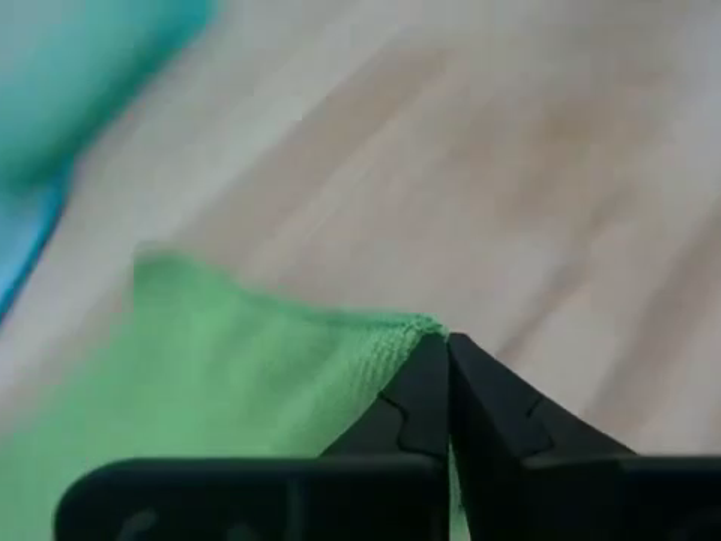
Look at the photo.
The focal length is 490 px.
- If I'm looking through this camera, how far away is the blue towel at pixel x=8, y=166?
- Around 30.5 centimetres
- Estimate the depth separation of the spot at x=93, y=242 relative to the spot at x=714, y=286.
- Around 6.3 centimetres
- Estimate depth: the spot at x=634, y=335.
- Around 22.6 centimetres
